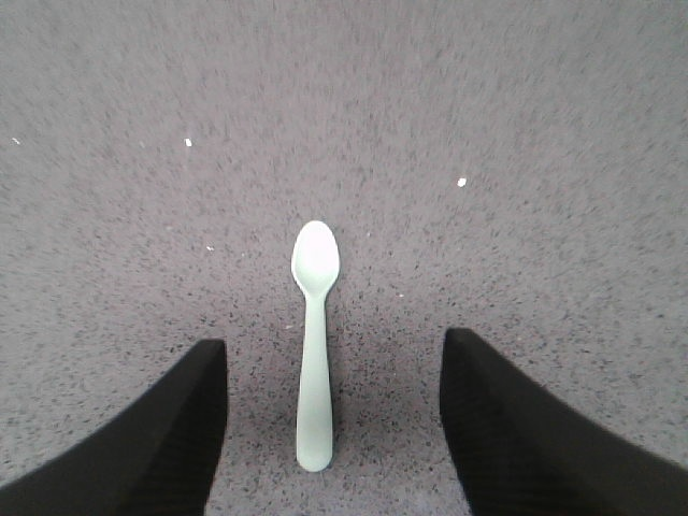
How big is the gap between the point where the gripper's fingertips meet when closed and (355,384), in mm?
232

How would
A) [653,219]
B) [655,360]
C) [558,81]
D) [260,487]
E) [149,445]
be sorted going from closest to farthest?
[149,445]
[260,487]
[655,360]
[653,219]
[558,81]

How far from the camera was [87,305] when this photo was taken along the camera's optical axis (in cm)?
36.3

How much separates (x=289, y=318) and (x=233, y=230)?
78mm

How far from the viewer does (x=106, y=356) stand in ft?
1.143

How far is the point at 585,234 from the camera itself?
0.387 m

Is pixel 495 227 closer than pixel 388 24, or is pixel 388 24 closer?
pixel 495 227

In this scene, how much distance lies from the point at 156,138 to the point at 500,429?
38.5 cm

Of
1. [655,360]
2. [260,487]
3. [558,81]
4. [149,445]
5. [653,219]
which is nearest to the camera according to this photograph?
[149,445]

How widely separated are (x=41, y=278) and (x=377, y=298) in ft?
0.758

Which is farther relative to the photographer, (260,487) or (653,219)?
(653,219)

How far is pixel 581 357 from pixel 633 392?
0.120 ft

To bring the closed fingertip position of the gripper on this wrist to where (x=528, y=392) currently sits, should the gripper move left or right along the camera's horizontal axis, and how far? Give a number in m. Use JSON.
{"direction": "right", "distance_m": 0.033}

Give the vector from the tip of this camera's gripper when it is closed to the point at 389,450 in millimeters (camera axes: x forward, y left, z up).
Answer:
(206, -35, -100)

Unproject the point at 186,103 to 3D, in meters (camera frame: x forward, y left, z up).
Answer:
(0.435, 0.117, 0.107)

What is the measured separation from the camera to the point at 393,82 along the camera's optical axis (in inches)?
17.54

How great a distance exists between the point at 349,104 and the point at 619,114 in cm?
21.5

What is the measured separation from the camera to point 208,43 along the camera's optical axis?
463mm

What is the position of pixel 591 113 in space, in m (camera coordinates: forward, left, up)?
(0.432, -0.208, 0.098)

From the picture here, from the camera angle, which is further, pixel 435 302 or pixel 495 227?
pixel 495 227

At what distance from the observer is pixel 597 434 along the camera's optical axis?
0.078 m

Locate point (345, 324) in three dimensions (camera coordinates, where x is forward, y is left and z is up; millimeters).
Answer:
(359, -10, -59)

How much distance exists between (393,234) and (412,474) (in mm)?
157

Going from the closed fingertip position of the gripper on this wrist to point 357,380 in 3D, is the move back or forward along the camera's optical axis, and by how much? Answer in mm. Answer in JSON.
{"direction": "forward", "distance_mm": 223}

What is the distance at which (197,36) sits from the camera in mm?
467

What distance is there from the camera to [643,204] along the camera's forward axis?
39.8cm

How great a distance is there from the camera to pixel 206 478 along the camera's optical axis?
0.347 ft
